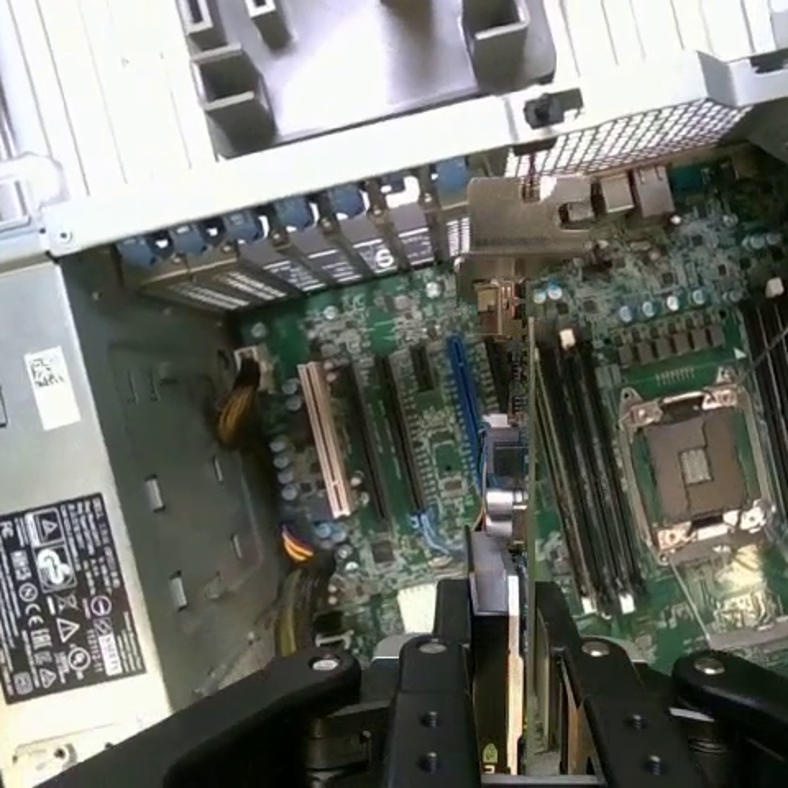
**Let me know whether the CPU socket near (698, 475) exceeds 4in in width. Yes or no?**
No.

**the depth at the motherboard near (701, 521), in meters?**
0.358m.

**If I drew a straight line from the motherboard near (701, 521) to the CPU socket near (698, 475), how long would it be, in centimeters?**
2.5cm.

